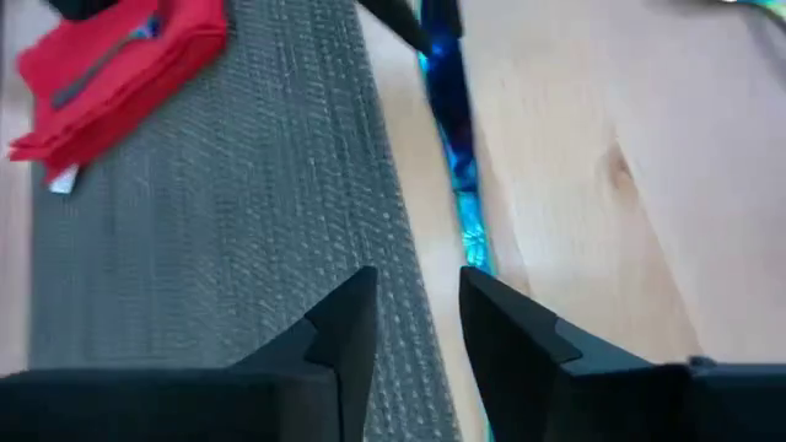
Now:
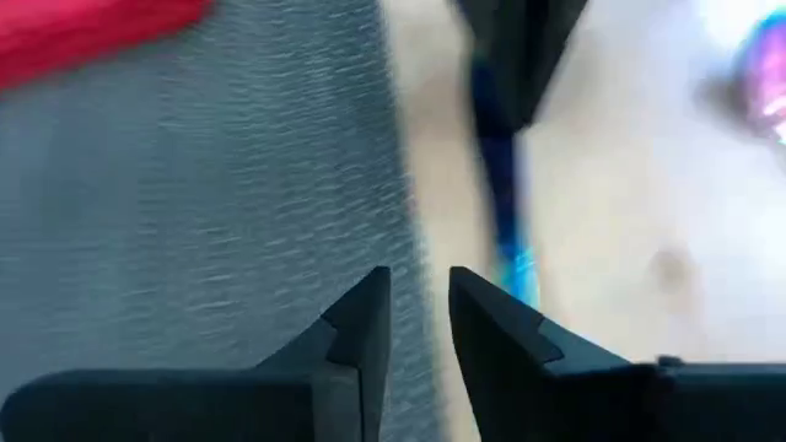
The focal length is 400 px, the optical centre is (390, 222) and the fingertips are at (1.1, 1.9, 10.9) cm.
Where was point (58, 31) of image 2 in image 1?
[122, 97]
